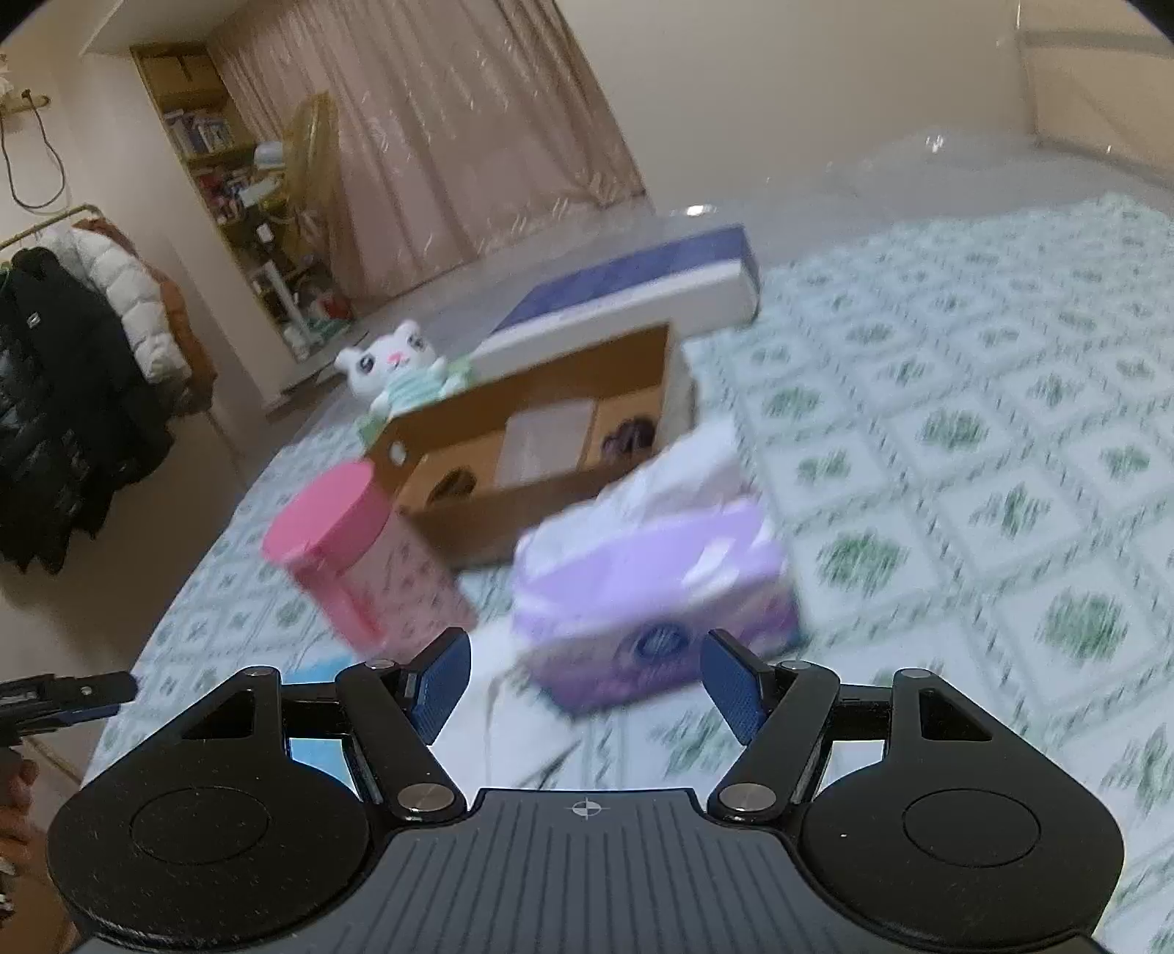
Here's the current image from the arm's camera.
I'm curious how wide the purple tissue pack at (x=613, y=627) is. [cm] Digits only.
8.1
Could you estimate how far the purple tissue pack at (x=613, y=627) is from the camera? [cm] Digits only.
24.2
How long is it, the purple tissue pack at (x=613, y=627)? [cm] Digits only.
12.4
